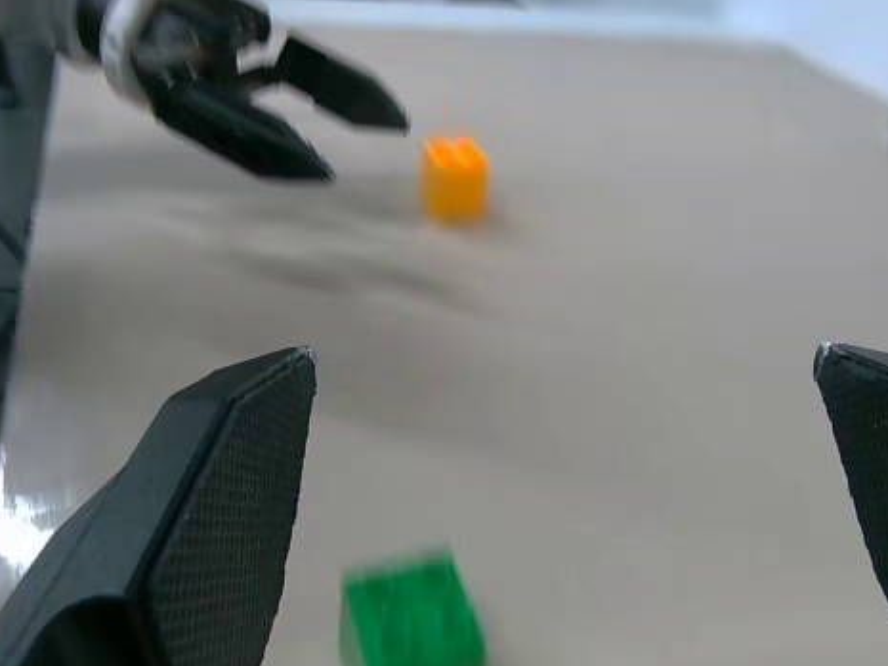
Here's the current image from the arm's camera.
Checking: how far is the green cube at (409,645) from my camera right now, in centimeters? approx. 18.5 cm
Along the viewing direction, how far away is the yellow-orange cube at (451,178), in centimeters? approx. 41.1 cm
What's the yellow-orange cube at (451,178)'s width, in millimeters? approx. 39 mm
